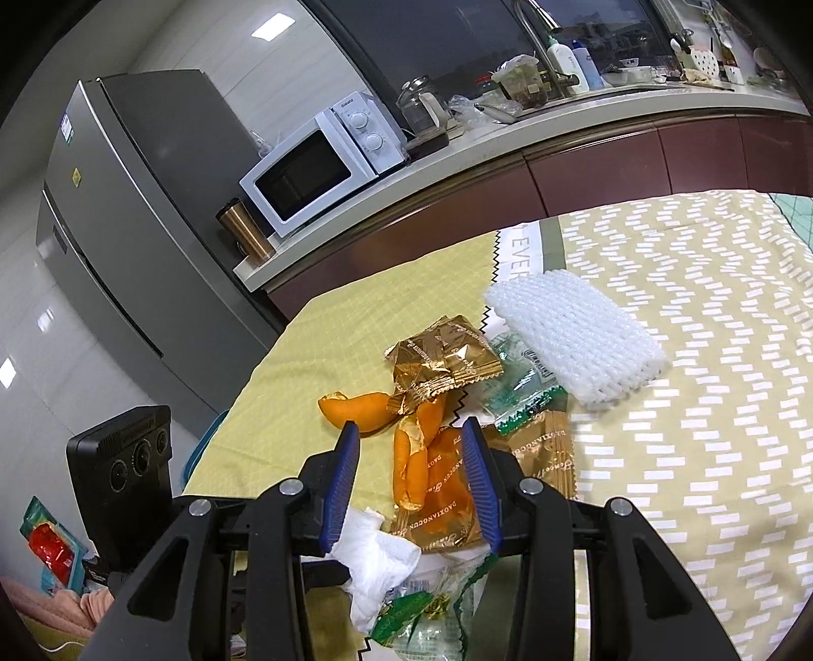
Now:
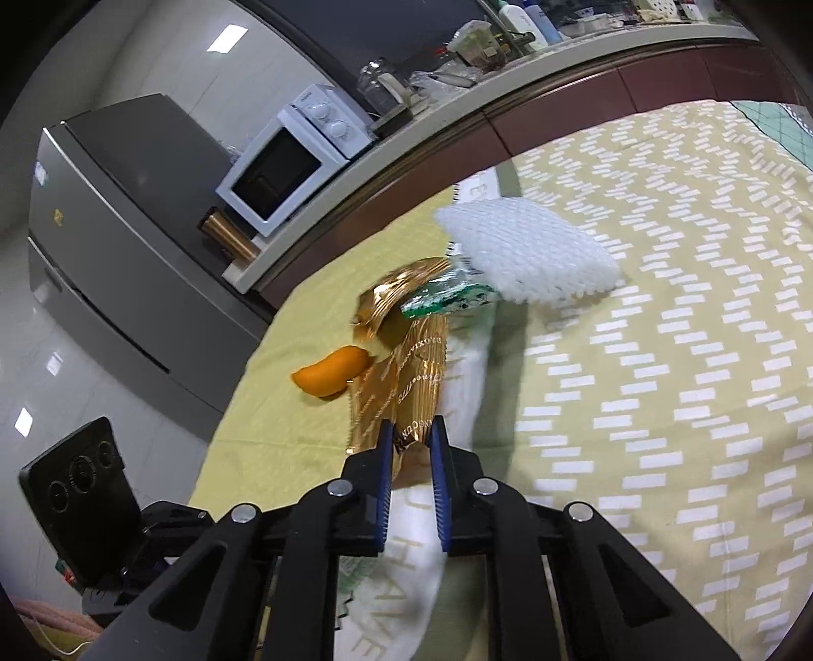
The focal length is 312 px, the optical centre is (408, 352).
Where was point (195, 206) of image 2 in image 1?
[216, 194]
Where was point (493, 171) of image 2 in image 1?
[537, 225]
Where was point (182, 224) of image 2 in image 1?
[200, 210]
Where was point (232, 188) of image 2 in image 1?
[256, 183]
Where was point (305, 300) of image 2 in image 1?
[323, 317]
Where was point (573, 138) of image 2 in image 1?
[620, 208]
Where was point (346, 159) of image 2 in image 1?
[376, 174]
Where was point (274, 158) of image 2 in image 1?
[304, 160]
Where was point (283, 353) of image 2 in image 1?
[298, 371]
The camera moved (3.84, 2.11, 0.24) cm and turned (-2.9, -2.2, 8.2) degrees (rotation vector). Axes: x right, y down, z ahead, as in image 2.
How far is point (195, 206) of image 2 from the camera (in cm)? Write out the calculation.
Same point in image 1: (216, 194)
Lens distortion: too large to triangulate
Estimated depth ≈ 73.1 cm
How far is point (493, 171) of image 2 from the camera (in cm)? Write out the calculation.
Same point in image 1: (537, 225)
Lens distortion: too large to triangulate
Estimated depth ≈ 28.0 cm
